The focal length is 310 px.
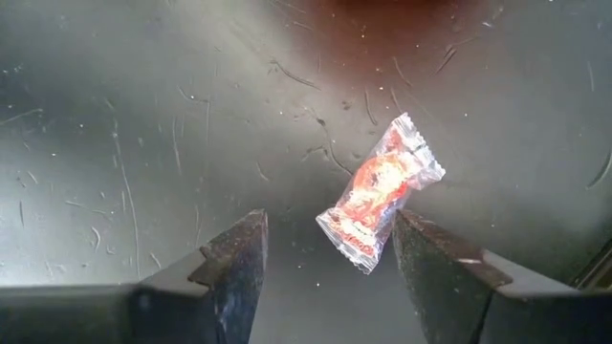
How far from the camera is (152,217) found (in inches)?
6.95

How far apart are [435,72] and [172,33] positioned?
0.496 ft

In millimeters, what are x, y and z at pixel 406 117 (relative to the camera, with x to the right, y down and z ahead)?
(53, -28, 163)

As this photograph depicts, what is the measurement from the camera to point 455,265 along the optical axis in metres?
0.072

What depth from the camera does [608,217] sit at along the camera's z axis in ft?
0.492

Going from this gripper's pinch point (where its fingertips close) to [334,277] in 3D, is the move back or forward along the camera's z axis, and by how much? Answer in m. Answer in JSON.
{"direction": "forward", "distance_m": 0.054}

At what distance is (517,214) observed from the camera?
155mm

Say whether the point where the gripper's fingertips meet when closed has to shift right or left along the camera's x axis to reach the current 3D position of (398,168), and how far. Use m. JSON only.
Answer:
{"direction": "right", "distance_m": 0.035}

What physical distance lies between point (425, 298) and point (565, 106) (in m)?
0.137

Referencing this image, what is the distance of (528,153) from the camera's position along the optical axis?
6.14 inches

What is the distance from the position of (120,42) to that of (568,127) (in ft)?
0.825

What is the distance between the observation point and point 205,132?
0.176 m

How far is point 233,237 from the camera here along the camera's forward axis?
79 millimetres

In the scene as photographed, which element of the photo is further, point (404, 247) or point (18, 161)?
point (18, 161)

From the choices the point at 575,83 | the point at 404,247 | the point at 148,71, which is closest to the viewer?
the point at 404,247

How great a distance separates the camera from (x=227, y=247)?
0.241 feet

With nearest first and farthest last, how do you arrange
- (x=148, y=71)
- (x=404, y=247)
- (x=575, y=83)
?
(x=404, y=247) → (x=575, y=83) → (x=148, y=71)

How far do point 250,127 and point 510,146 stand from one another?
13.7 centimetres

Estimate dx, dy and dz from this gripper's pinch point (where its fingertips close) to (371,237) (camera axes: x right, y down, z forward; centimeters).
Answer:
(2.2, 1.5, 4.3)

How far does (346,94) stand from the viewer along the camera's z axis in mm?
168

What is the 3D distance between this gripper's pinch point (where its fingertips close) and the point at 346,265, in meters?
0.064

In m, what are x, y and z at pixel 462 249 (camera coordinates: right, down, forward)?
(0.037, 0.019, 0.073)

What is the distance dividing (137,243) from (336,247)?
0.372 ft

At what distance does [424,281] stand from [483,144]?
102mm

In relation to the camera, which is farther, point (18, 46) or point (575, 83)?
point (18, 46)

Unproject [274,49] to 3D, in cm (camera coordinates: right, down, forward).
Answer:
(-1.7, -6.8, 17.4)
